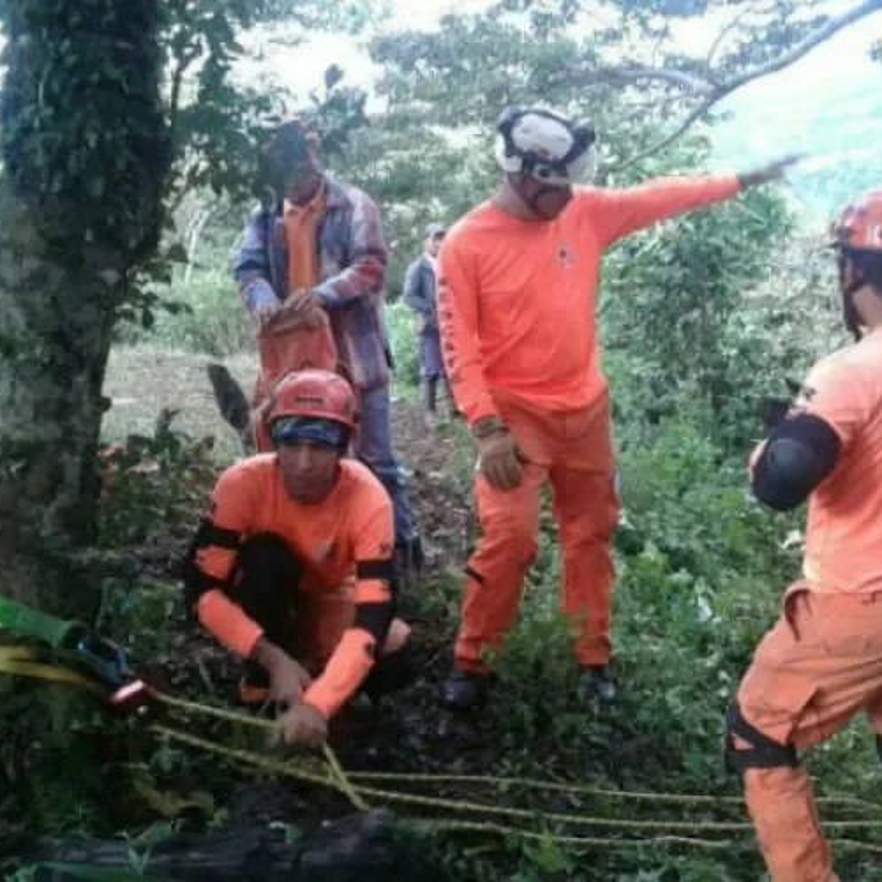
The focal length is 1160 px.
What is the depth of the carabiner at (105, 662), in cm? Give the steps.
Edges: (84, 635), (122, 687)
Real size ≈ 14.4 cm
Size in pixels = sqrt((122 - 84)^2 + (687 - 635)^2) = 64 px
Depth = focal length * real size / size in pixels = 1160 * 14.4 / 64 = 261.0 cm
